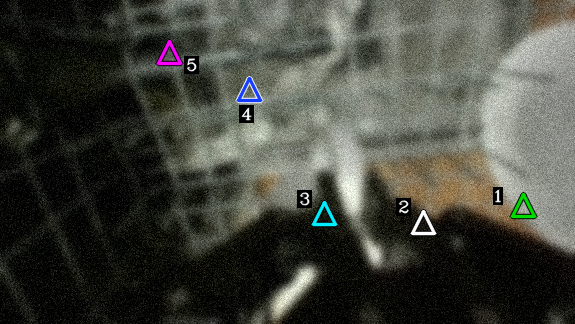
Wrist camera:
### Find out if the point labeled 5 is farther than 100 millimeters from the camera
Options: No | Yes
Yes

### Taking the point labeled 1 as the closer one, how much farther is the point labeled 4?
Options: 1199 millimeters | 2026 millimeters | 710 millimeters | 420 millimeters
420 millimeters

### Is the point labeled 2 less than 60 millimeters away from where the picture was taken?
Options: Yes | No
No

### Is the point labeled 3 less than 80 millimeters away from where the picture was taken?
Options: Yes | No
No

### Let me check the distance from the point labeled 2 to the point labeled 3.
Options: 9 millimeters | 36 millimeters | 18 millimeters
36 millimeters

